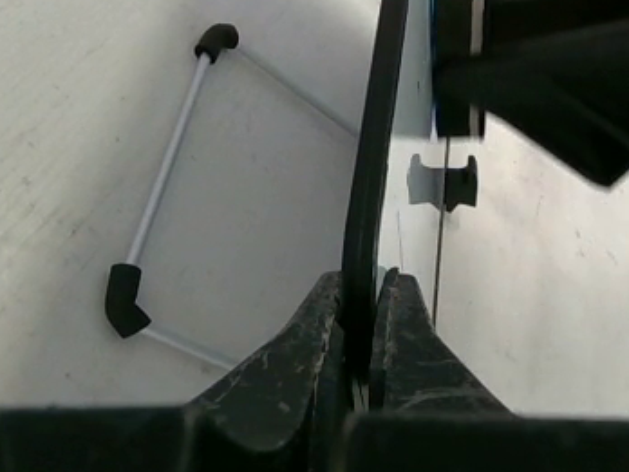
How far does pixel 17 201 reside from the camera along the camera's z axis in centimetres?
24.5

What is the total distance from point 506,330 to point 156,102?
0.24 meters

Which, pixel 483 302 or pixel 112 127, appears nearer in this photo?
pixel 112 127

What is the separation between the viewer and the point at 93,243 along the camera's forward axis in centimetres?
25.8

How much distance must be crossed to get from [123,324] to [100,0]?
134mm

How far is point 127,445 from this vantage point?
0.114 feet

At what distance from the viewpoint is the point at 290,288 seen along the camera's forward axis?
1.023 ft

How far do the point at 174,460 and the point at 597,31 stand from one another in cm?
23.6

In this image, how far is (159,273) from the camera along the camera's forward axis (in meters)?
0.27

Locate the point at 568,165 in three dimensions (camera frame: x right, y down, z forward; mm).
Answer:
(97, -27, 262)

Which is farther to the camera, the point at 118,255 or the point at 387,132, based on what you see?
the point at 118,255

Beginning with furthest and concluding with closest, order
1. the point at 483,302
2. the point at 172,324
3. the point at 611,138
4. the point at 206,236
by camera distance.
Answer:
the point at 483,302 > the point at 206,236 > the point at 172,324 > the point at 611,138

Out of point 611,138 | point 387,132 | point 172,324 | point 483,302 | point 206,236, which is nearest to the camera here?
point 387,132

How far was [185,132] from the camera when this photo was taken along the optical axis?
0.30 m

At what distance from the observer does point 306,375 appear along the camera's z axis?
92 millimetres

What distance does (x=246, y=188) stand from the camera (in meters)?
0.31

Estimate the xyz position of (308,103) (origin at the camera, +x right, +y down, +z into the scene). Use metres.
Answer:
(-0.003, -0.067, 0.360)

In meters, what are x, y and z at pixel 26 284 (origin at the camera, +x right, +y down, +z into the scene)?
(-0.092, 0.015, 0.238)

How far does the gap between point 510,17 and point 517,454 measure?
259 millimetres

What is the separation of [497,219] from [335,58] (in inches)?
5.89

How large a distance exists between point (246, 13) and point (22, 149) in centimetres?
14.3

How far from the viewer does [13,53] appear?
26.2 centimetres

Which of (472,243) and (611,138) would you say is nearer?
(611,138)
